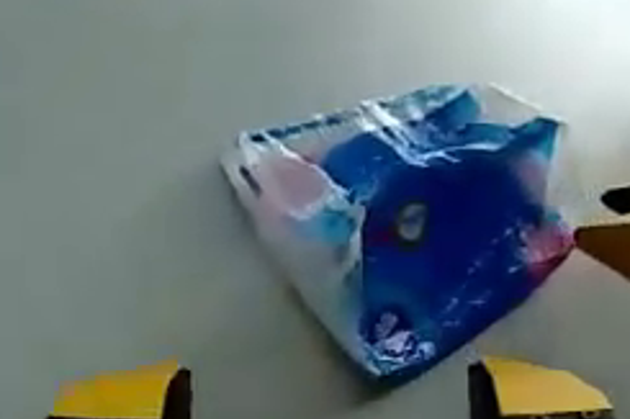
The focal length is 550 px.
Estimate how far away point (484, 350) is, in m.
0.194
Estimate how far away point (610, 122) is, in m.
0.342
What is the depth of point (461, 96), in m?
0.251
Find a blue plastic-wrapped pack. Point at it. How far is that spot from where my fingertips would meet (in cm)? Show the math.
Where the fingertips would meet: at (299, 351), depth ≈ 12.4 cm
Blue plastic-wrapped pack: at (405, 214), depth ≈ 19.3 cm
Forward = object depth − fingertip depth = 19.3 − 12.4 = 6.9 cm
Right of the fingertips ≈ 3.7 cm
Down from the fingertips ≈ -2.4 cm
Distance = √(forward² + right² + down²) = √(6.9² + 3.7² + (-2.4)²) = 8.2 cm
